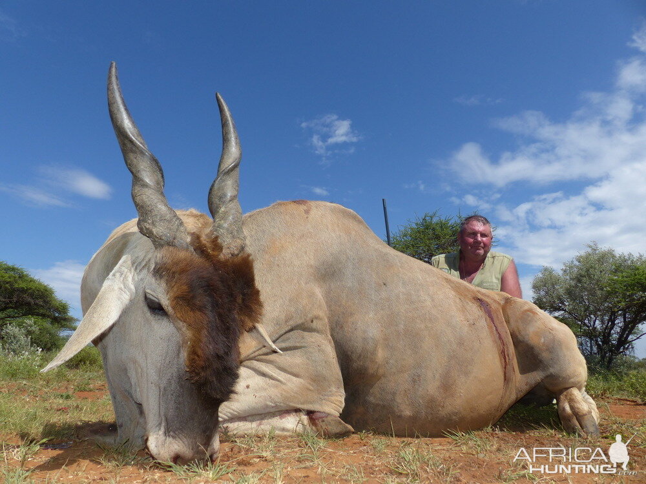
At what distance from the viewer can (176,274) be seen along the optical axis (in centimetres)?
227

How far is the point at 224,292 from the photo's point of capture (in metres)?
2.24

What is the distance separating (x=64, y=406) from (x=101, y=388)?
1850mm

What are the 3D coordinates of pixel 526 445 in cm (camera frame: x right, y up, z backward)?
(131, -131, -313)

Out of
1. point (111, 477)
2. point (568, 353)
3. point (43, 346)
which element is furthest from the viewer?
point (43, 346)

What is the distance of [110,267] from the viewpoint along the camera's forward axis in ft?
9.25

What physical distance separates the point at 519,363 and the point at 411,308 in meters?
1.11

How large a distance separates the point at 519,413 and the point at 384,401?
1.91 meters

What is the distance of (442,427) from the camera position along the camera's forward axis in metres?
3.44

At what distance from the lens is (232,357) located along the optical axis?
2.15 m

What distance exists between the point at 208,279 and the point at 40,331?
20.0m

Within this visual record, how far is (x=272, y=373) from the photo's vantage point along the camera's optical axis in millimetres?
3016

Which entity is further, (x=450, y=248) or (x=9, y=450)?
(x=450, y=248)

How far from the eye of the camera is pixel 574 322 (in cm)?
1647

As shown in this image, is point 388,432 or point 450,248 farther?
point 450,248

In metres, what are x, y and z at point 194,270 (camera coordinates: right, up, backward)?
(-0.60, -0.13, -2.26)

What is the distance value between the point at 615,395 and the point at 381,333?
17.5ft

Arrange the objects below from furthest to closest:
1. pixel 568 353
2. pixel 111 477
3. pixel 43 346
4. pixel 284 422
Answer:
pixel 43 346
pixel 568 353
pixel 284 422
pixel 111 477

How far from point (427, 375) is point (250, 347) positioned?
1.27 metres

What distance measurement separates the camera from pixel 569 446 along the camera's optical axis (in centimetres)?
310

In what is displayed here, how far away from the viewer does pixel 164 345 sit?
2.22 m

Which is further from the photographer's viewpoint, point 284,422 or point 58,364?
point 284,422

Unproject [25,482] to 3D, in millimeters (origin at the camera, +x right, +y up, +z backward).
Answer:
(-1162, -940, -1900)
